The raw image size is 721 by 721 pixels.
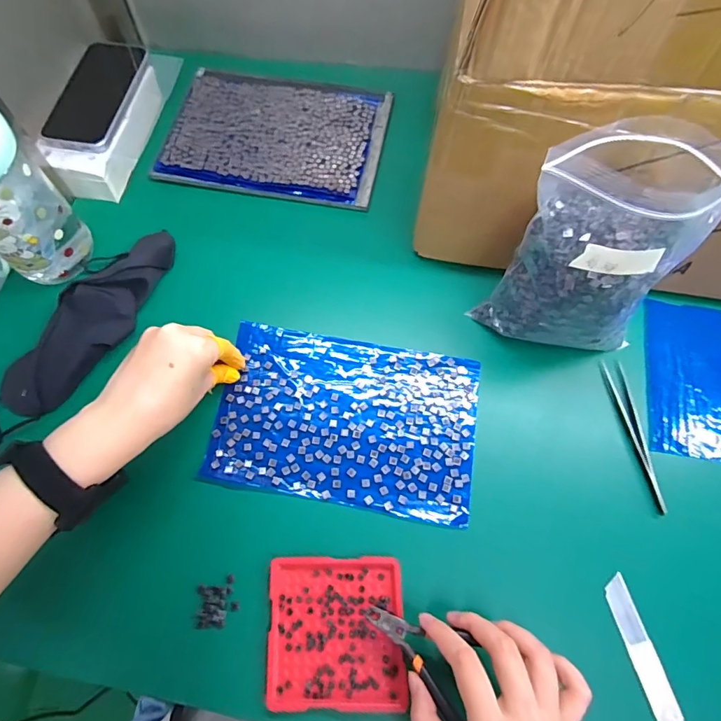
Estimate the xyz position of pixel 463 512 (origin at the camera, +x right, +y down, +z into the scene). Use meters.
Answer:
(0.082, 0.125, 0.379)

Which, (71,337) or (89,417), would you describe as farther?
(71,337)

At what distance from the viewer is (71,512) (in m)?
0.290

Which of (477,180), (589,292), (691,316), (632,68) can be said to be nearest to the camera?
(632,68)

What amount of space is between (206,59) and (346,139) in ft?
0.783

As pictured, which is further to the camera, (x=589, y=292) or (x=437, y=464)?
(x=437, y=464)

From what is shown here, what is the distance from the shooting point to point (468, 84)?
31.4cm

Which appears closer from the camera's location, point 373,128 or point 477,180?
point 477,180

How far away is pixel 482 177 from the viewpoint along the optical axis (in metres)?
0.383

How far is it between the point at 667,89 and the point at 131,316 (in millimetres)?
451

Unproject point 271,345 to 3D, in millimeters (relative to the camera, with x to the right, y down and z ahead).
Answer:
(-87, -14, 432)

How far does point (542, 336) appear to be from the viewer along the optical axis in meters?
0.410

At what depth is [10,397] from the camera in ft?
1.308

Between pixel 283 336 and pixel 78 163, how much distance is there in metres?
0.300

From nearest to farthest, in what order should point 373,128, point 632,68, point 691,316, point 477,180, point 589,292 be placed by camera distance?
point 632,68
point 589,292
point 477,180
point 691,316
point 373,128

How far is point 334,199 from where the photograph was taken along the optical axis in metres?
0.503

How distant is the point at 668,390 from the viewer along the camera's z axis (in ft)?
1.425

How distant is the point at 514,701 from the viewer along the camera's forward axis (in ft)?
0.880

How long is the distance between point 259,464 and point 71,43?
0.566 meters

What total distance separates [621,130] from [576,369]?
0.201 meters

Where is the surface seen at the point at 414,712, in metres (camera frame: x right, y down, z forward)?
(0.034, 0.226, 0.289)

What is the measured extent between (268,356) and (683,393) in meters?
0.375

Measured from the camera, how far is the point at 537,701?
27.3 centimetres
